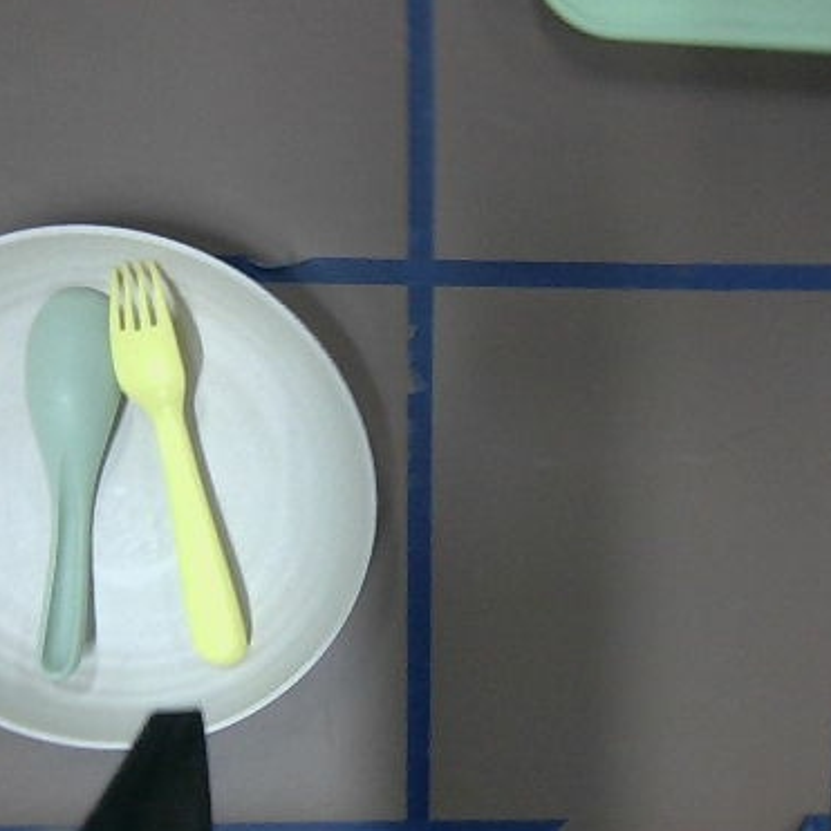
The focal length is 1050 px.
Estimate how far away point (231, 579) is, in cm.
41.3
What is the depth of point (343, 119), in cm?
38.5
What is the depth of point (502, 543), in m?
0.42
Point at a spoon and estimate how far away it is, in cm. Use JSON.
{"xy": [75, 399], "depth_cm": 38.5}
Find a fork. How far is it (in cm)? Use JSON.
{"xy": [148, 366], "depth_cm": 37.9}
